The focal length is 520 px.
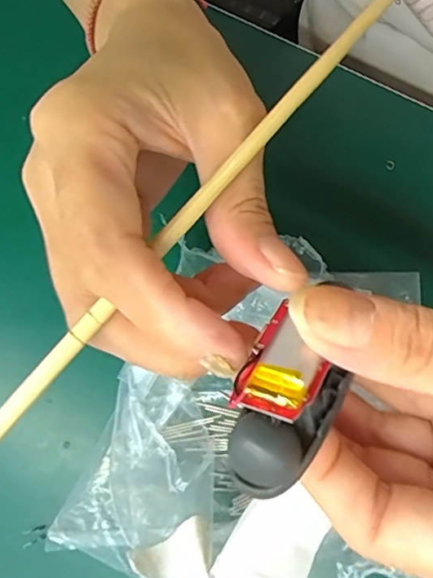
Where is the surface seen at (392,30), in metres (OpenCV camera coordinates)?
(0.122, -0.178, 0.327)

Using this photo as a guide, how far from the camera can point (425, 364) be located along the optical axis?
11.7 cm

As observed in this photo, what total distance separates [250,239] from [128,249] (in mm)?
34

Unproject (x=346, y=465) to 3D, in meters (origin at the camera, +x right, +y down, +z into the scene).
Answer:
(0.036, 0.046, 0.143)

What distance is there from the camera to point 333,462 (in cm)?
14.3

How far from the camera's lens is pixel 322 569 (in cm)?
17.9

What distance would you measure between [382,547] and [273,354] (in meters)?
0.06

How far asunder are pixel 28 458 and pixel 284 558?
11.8 cm

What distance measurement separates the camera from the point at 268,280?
13.7 cm

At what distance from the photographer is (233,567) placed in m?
0.17

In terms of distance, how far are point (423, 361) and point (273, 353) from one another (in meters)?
0.04

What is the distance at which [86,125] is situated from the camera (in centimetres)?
13.4

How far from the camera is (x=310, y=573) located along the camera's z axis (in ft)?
0.58

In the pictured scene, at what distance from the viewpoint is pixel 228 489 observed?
0.22m

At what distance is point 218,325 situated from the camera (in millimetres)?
133

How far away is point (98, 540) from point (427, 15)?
29.8cm

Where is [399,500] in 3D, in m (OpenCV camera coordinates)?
(0.049, 0.055, 0.140)
